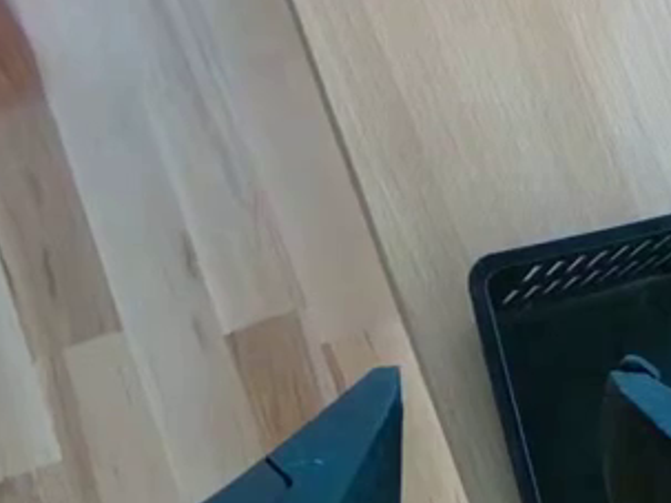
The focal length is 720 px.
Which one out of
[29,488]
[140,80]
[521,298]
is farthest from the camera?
[140,80]

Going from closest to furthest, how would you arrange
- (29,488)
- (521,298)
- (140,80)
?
(521,298) < (29,488) < (140,80)

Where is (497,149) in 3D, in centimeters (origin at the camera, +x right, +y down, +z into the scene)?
(5.8, -3.6, 25.1)

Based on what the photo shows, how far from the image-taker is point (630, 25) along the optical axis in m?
0.27

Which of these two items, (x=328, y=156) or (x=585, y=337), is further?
(x=328, y=156)

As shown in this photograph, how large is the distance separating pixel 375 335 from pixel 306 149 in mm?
108

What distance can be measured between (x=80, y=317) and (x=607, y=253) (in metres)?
0.27

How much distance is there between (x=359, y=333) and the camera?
383mm

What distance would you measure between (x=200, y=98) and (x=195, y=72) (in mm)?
15

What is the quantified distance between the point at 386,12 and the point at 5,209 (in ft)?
0.75

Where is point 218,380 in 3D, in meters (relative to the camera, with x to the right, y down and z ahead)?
(-0.058, 0.065, 0.373)

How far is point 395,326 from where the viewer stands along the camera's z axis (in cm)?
38.5

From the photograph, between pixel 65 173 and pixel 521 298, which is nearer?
pixel 521 298

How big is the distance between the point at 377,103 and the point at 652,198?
0.11 m

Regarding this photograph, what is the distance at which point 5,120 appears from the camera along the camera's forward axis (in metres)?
0.39

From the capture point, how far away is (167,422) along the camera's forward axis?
0.37 metres

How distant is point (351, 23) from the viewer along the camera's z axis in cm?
25.2

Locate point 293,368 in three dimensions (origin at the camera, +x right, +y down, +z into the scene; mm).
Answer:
(-21, 61, 377)

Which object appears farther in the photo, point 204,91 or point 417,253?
point 204,91

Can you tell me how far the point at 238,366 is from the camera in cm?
37.5

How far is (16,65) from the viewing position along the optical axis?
0.39m

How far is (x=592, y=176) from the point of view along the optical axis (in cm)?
25.3

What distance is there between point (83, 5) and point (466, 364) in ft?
0.97
